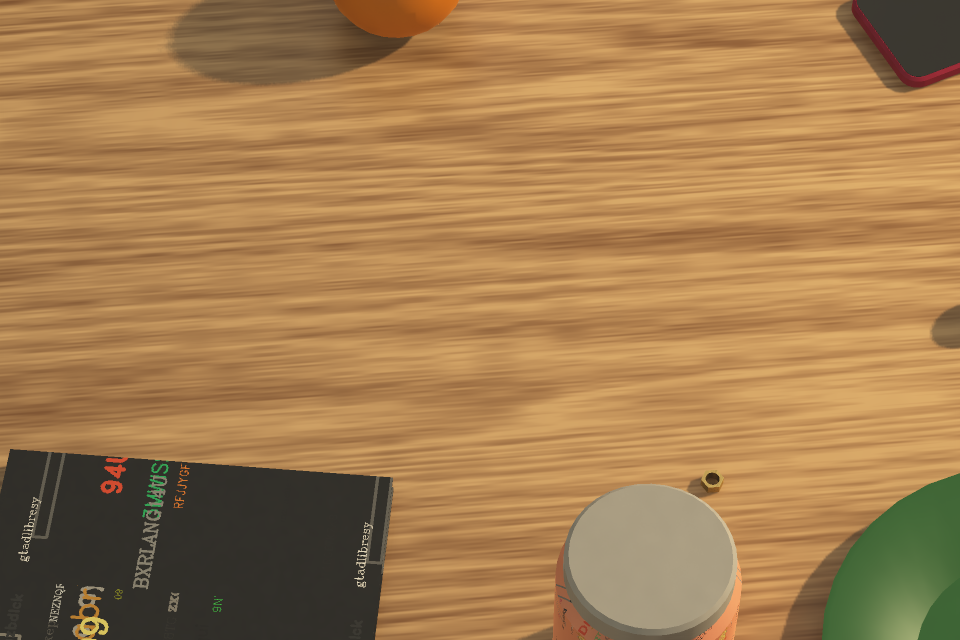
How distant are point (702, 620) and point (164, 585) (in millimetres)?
272

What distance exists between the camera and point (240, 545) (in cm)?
124.8

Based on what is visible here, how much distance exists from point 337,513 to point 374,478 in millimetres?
26

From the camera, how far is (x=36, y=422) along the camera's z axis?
4.264 ft

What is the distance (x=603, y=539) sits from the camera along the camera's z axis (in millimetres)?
1130

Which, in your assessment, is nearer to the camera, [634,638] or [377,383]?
[634,638]

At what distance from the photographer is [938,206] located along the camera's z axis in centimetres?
137.3

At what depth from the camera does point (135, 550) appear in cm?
124.7

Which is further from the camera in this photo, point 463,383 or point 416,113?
point 416,113

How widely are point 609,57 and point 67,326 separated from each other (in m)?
0.328

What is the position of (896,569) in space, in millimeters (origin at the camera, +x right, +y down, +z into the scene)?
(195, 117, 1238)

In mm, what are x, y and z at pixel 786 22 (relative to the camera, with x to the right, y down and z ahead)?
(167, -162, 1444)

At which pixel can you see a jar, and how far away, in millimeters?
(647, 570), 1122 millimeters

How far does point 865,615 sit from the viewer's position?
1224 mm

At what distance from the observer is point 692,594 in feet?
3.658

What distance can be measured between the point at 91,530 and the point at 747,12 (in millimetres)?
467

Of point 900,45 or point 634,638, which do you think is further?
point 900,45

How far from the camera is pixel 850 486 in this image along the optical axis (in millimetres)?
1277
